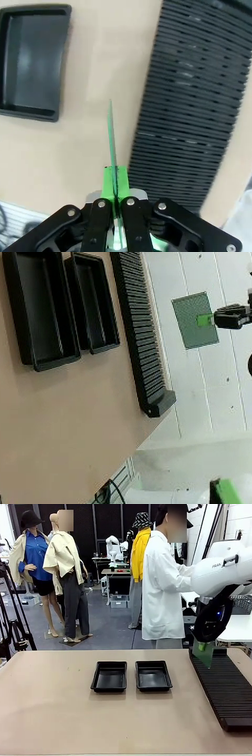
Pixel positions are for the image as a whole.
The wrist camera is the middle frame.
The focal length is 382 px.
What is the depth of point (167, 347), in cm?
212.0
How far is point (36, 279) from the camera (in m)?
0.571
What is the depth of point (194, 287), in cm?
200.6
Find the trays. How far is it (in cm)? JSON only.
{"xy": [40, 302], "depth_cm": 57.9}
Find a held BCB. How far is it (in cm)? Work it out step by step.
Pixel: (193, 321)
Endpoints: (188, 295), (201, 346)
Apparent span = sqrt((201 - 188)^2 + (346 - 295)^2) = 53 px
Actual span ≈ 11.5 cm
Depth = focal length * actual span / apparent span = 382 * 11.5 / 53 = 82.9 cm
